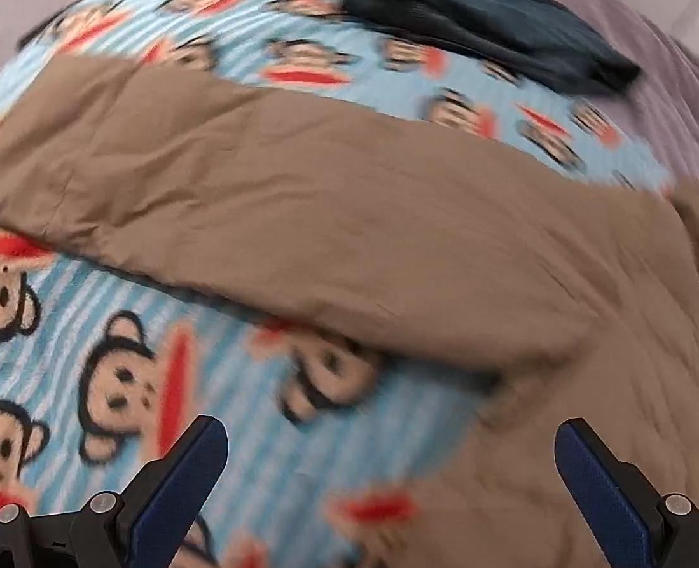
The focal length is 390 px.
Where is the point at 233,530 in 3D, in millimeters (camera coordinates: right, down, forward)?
(-57, 113, 153)

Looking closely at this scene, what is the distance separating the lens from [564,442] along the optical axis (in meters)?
0.093

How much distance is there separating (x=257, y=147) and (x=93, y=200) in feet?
0.345

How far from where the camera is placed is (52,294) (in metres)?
0.181

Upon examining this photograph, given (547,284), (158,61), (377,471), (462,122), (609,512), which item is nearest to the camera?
(609,512)

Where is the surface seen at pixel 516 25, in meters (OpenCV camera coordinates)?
(0.193, -0.322, 0.375)

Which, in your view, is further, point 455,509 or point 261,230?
point 261,230

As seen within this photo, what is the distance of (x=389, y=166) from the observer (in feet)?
0.737

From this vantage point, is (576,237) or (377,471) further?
(576,237)

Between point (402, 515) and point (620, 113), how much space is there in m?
0.557

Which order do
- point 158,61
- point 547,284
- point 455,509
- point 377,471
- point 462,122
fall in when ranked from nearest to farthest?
point 455,509, point 377,471, point 547,284, point 158,61, point 462,122

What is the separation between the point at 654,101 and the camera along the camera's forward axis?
482 millimetres

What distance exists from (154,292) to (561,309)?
0.227m

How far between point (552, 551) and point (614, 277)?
0.179m

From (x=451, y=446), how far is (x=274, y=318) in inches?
4.43

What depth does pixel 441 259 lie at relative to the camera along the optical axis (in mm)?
200

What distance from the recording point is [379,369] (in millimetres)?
200

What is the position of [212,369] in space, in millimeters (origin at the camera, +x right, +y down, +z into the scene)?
(-69, 41, 184)

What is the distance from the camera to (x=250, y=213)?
202mm

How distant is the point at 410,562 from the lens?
0.135 meters

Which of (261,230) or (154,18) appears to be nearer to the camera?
(261,230)

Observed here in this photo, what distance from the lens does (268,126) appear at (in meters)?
0.230

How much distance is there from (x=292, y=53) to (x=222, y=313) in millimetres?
229
